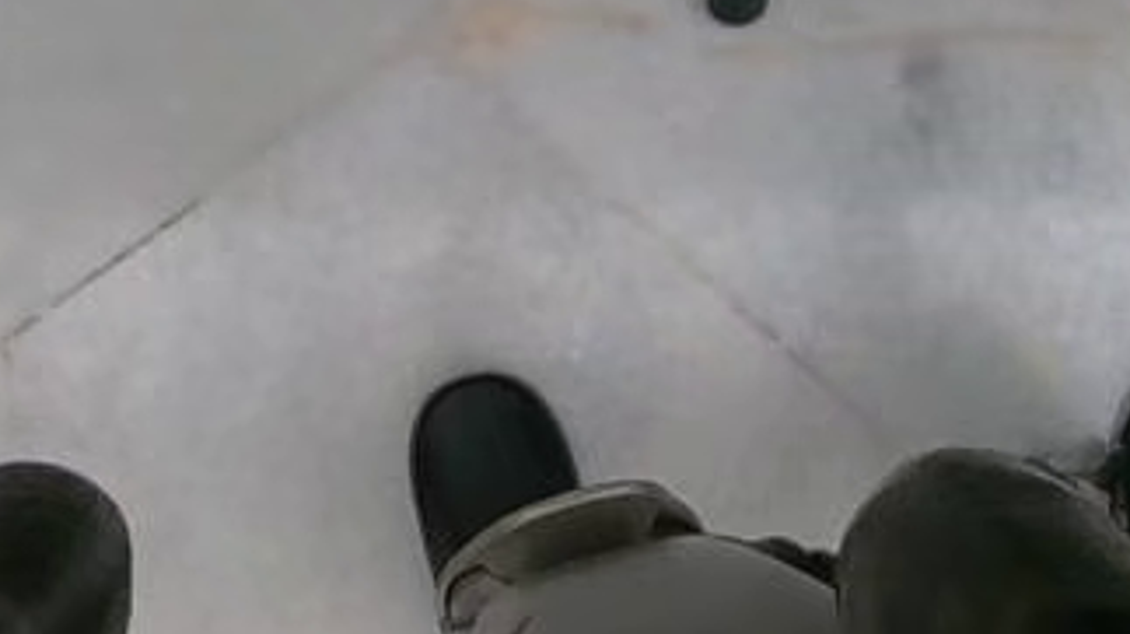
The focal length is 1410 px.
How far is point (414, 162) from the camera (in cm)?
58.3
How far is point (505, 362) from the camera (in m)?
0.59
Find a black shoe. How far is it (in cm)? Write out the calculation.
Pixel: (491, 450)
Edges: (414, 498), (550, 412)
Size in pixels = √((550 - 414)² + (498 - 412)²) = 161 px
Real size ≈ 6.7 cm
Distance from the camera = focal length × real size / size in pixels = 1410 × 6.7 / 161 = 58.7 cm
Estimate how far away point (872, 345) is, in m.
0.58
